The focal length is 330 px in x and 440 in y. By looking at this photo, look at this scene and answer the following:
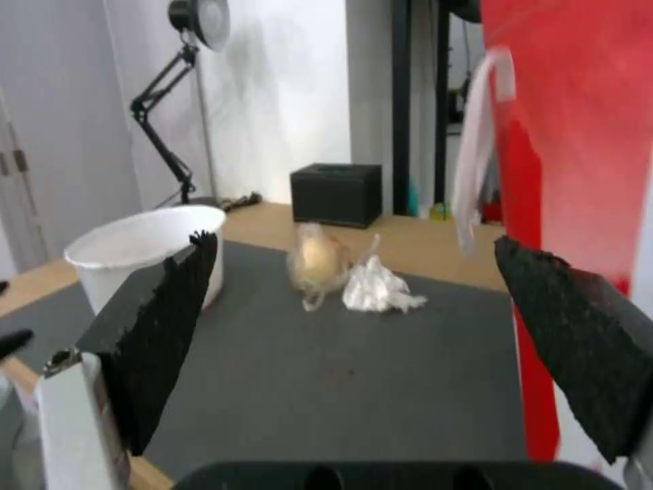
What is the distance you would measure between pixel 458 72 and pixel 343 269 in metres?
1.782

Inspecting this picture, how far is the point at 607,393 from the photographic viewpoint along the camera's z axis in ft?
0.248

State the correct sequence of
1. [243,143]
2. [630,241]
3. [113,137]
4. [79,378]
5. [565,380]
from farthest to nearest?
[113,137]
[243,143]
[630,241]
[565,380]
[79,378]

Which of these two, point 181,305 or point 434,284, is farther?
point 434,284

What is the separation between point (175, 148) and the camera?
46.58 inches

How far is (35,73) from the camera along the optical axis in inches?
38.62

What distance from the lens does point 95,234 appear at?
0.542 metres

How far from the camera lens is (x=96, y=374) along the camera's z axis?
6.5 centimetres

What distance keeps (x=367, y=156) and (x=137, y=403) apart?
92.9 centimetres

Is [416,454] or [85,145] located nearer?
[416,454]

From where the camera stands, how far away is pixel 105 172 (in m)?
1.207

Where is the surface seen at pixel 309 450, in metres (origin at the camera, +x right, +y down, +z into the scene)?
(-0.016, 0.141, 0.302)

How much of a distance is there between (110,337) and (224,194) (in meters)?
1.180

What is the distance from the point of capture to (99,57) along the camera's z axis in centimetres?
118.5

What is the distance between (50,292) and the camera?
1.942 ft

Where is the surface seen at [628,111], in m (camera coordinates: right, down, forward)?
(0.129, -0.043, 0.140)

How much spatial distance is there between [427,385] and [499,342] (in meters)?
0.116

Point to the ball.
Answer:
(316, 258)
